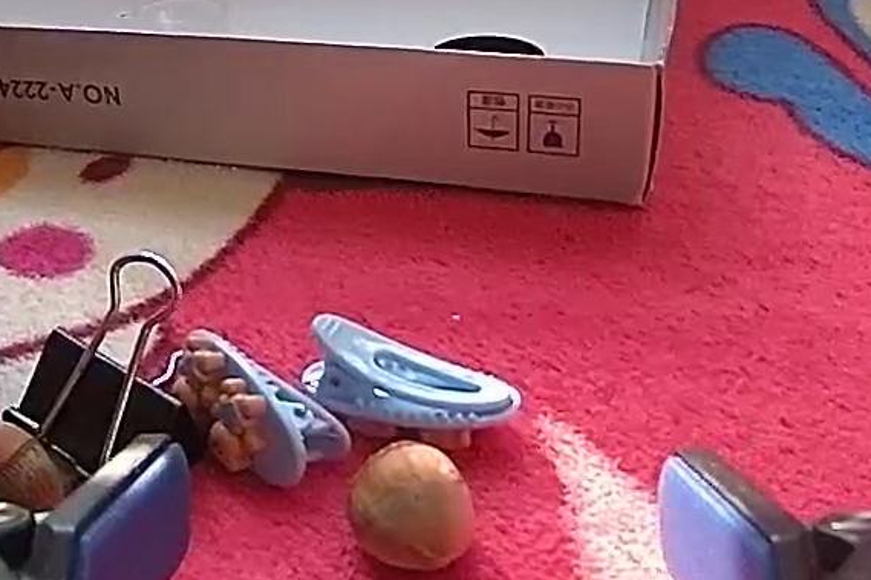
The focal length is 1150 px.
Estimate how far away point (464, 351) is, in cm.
22.2
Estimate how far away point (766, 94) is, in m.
0.321
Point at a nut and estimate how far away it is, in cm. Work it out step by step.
Pixel: (409, 505)
Opposite edges: (410, 441), (410, 571)
Apparent size = 571 - 441 = 130 px
Real size ≈ 2.0 cm
Distance from the camera = focal length * real size / apparent size = 1150 * 2.0 / 130 = 17.7 cm
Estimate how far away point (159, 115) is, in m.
0.282
